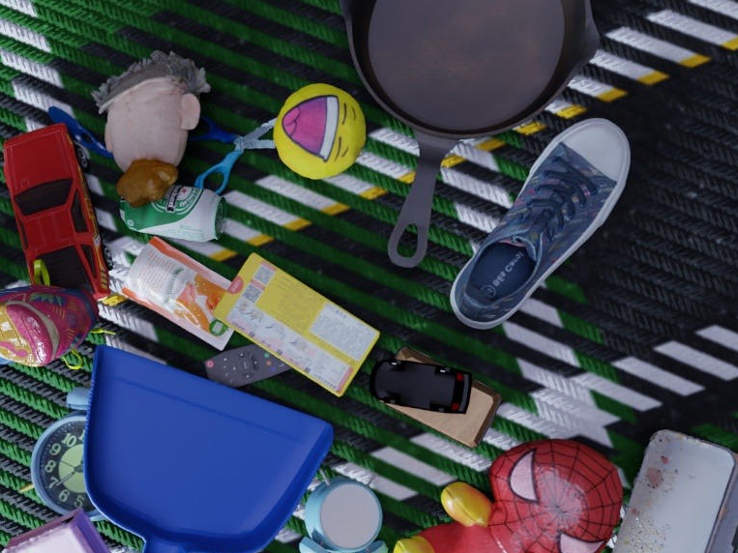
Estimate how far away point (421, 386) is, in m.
0.787
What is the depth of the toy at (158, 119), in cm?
87.9
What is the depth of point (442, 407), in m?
0.821
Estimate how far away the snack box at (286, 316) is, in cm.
87.7
